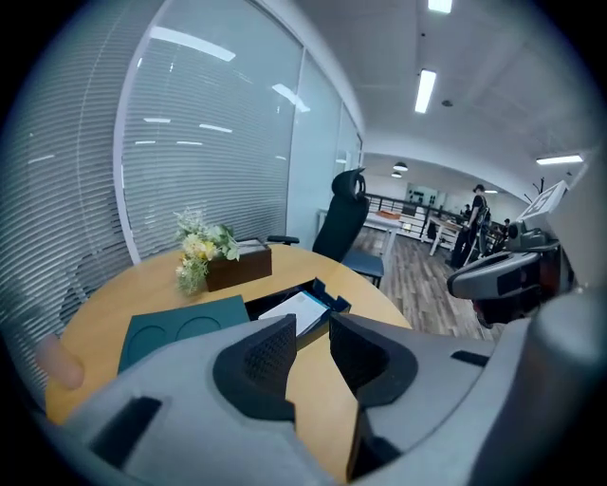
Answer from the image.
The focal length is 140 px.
Depth reading at the spot at (211, 232)? (in m) Number only.
0.35
Give me the depth of the spot at (371, 260). (in m) Number only.
1.31
Farther one, the bandage box located at (296, 308) or the open box located at (324, 296)?
open box
the depth at the spot at (328, 184)? (in m) Number only.
1.94
Tell me how far it is between the open box located at (324, 296) and the spot at (433, 233). (in m) Number only.
4.03
Compute the depth of the spot at (321, 157) in camera coordinates. (in m) Number only.
1.55
Is the spot at (358, 286) further back in the scene than the spot at (371, 149)? Reply YES or NO.
NO
